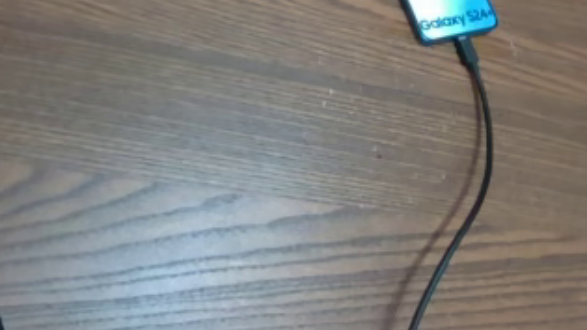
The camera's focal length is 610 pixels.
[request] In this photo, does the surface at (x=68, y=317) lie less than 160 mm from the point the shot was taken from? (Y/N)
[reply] N
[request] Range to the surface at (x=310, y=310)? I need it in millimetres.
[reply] Roughly 365 mm.
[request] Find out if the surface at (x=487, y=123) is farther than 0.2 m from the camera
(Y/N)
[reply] Y
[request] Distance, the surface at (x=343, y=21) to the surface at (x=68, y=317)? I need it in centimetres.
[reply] Best guess: 26.3 cm.
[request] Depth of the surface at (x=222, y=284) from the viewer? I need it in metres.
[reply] It's 0.352 m away.
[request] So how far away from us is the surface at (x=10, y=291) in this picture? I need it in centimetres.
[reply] That's 31.6 cm.
